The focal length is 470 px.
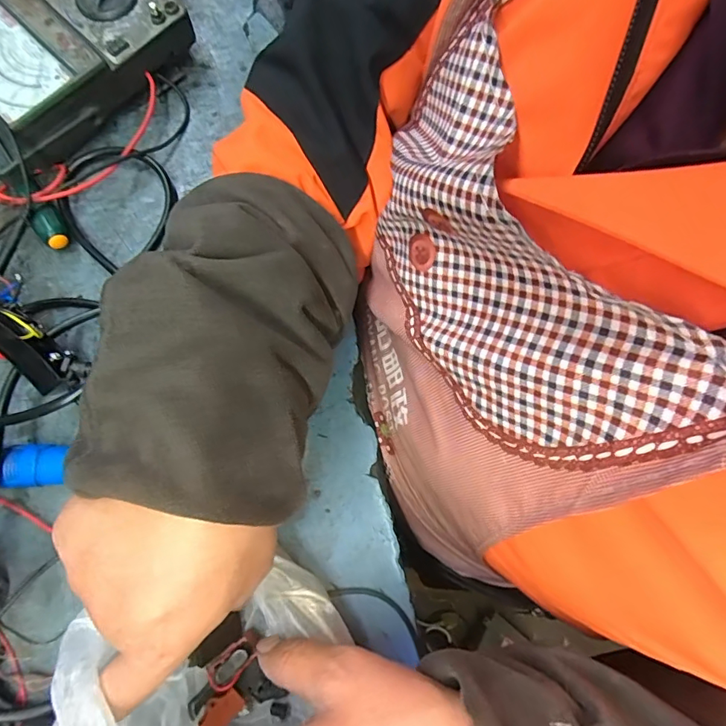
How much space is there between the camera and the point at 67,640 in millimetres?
237

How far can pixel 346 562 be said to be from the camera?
1.030 feet

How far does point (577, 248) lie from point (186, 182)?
309 mm

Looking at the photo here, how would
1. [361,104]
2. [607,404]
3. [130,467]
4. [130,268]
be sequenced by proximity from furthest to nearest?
[361,104] > [130,268] > [130,467] > [607,404]

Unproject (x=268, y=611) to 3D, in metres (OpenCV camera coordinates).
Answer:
(-0.058, 0.150, 0.282)

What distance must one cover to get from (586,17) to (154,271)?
0.192 meters

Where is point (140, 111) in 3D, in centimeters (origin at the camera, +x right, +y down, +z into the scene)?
(-18.5, -20.8, 37.8)

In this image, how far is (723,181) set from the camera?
132mm

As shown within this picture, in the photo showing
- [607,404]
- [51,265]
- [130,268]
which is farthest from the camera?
[51,265]

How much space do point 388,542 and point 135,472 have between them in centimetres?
19.0

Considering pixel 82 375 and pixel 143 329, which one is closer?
pixel 143 329

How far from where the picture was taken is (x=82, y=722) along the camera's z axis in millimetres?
200

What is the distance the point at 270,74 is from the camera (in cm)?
27.5

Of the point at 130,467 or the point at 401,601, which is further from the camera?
the point at 401,601

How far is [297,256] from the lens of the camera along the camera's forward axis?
220 mm

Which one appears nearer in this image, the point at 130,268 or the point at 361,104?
the point at 130,268

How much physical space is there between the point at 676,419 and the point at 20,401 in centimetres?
38.4

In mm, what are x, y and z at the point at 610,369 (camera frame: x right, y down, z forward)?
(81, 2, 159)

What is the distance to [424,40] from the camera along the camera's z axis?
236 mm

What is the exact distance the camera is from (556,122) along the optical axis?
180 millimetres

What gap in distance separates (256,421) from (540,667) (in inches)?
7.02

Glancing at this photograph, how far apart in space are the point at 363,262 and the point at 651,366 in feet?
0.598

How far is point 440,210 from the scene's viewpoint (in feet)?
0.587
